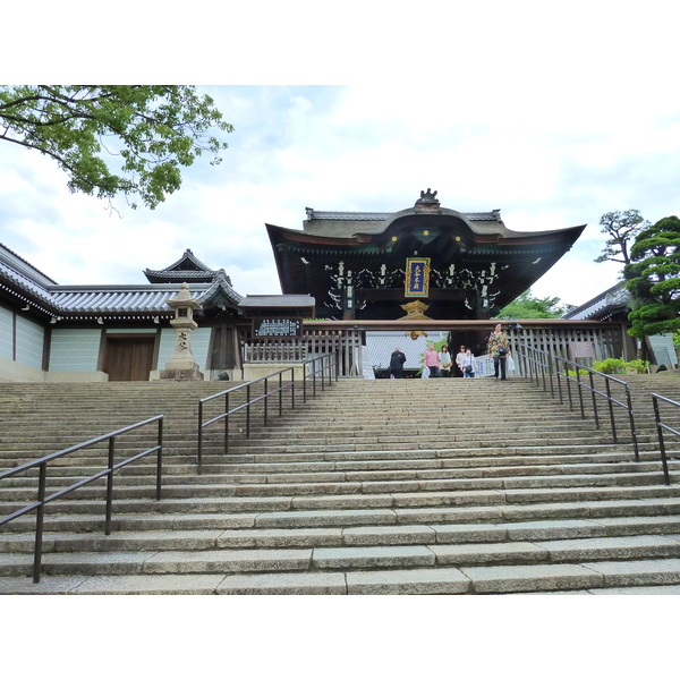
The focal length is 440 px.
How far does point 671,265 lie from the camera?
11914 millimetres

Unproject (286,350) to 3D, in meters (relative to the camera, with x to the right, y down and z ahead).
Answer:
(-1.43, 0.29, 11.81)

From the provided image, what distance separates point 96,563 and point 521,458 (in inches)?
186

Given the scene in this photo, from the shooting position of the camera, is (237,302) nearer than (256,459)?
No

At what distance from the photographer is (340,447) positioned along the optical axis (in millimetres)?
6152

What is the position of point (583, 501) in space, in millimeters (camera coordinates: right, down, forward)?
(2564, 1704, 4684)

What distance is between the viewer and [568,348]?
11.7 m

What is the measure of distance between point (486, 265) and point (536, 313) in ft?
67.7

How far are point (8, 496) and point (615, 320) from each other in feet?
48.1

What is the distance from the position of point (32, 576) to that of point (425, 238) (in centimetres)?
1218

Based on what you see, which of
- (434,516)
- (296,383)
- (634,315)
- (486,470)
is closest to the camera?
(434,516)

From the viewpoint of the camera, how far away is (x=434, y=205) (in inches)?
527

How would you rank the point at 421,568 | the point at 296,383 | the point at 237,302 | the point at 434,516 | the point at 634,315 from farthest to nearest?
the point at 237,302 → the point at 634,315 → the point at 296,383 → the point at 434,516 → the point at 421,568

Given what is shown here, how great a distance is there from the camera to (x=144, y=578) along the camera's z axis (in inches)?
132

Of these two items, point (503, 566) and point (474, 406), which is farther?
point (474, 406)

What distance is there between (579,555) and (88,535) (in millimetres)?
4231

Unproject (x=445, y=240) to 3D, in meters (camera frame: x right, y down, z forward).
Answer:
(3.28, -3.07, 13.74)

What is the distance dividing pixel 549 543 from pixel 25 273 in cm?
1838

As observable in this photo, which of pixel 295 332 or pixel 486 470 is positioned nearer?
pixel 486 470

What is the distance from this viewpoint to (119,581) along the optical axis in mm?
3287

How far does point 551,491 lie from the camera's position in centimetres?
482

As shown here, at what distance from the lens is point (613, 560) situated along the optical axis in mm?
3576

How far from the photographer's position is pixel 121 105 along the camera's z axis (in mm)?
7922
